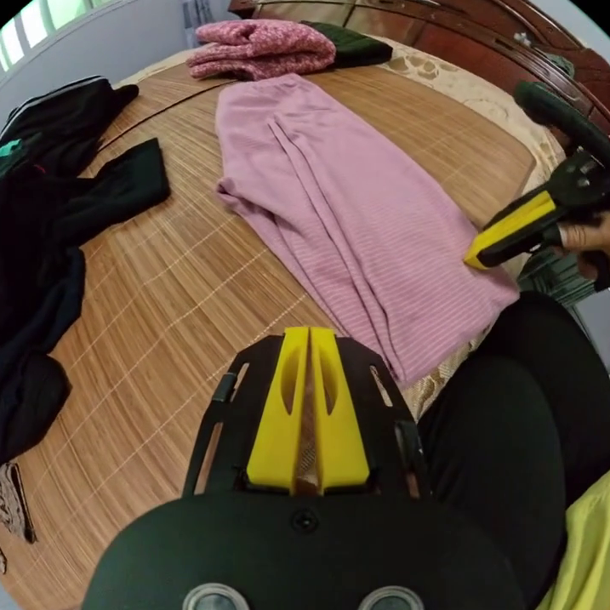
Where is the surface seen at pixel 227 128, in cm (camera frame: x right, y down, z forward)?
(-15.9, -37.8, 42.1)

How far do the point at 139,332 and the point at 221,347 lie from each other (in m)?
0.13

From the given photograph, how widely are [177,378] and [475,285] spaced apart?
410mm

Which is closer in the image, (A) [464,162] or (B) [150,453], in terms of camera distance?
(B) [150,453]

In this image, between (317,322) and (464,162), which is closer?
(317,322)

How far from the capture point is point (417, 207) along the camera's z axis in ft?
1.11

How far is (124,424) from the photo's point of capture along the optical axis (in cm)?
23.3

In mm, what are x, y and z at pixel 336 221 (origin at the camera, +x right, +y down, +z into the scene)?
(42, -113, 316)

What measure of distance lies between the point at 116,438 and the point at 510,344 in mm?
593

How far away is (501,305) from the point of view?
28.4cm

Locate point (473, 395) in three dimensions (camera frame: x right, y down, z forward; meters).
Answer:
(0.236, 0.118, 0.269)

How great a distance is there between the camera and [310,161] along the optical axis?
14.51 inches

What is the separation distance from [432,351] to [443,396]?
0.10m

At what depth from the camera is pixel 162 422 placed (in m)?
0.24

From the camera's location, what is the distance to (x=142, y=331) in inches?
11.10

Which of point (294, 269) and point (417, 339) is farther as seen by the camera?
point (294, 269)

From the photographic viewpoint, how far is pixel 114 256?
0.33 metres

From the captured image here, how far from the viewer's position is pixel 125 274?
317 millimetres

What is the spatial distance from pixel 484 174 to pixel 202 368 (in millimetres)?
684

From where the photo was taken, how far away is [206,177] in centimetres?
39.6

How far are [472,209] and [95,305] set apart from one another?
2.211 ft
